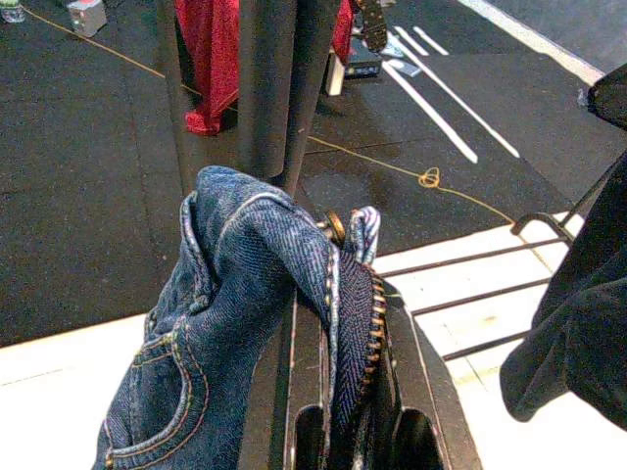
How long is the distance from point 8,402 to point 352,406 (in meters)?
0.904

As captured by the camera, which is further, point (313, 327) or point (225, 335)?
point (225, 335)

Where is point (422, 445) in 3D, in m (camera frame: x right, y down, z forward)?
(0.016, 0.033, 0.063)

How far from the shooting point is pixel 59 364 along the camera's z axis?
0.774m

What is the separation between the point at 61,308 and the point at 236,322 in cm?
91.8

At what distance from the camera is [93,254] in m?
0.937

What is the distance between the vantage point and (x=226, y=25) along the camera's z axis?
3.539 feet

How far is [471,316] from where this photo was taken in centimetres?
101.1

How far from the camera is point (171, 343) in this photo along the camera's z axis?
120 mm

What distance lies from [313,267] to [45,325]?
3.102ft

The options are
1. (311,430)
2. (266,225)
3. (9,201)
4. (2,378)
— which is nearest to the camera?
(311,430)

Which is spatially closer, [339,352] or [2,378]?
[339,352]

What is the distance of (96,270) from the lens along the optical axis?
2.992ft

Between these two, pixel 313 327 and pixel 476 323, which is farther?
pixel 476 323

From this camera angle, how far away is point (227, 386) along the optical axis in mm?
112

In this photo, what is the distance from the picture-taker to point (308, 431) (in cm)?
6.3

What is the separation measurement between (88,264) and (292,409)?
100.7 centimetres

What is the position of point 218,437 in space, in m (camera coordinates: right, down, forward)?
(-0.029, 0.060, 0.117)

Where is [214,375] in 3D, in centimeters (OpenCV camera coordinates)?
(-2.9, 4.0, 11.3)

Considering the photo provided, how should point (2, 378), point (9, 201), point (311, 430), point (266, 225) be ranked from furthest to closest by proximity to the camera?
point (9, 201) → point (2, 378) → point (266, 225) → point (311, 430)

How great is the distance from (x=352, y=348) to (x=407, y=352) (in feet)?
0.033

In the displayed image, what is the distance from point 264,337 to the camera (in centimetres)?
10.5

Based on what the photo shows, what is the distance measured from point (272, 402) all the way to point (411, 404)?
0.023 m
